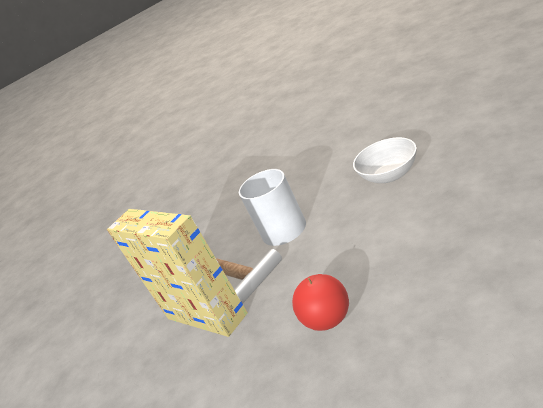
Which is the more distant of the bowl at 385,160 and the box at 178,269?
bowl
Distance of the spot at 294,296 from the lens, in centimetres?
85.9
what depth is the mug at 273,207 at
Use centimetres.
104.6
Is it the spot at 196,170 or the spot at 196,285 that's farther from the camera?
spot at 196,170
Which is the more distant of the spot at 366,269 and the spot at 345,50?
spot at 345,50
